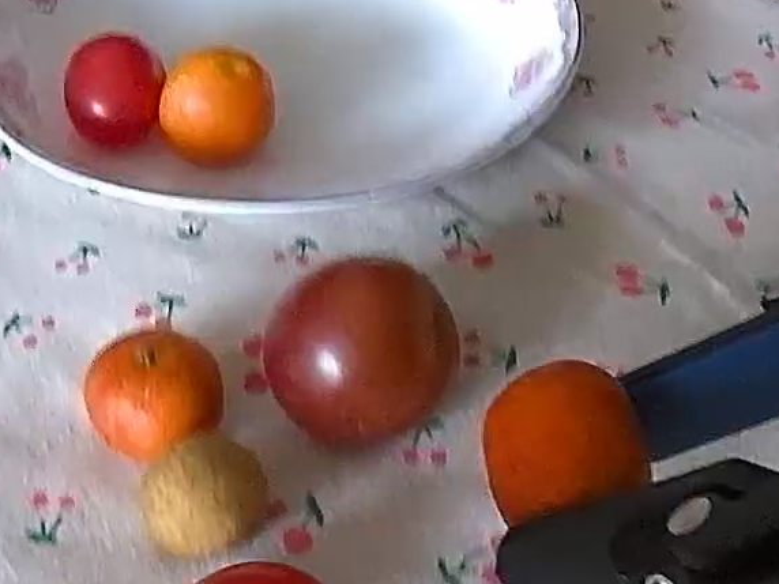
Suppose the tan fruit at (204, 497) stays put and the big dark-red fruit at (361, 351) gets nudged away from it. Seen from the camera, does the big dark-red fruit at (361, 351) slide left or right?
Right.

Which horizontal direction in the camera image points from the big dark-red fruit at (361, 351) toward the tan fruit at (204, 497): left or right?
Left.

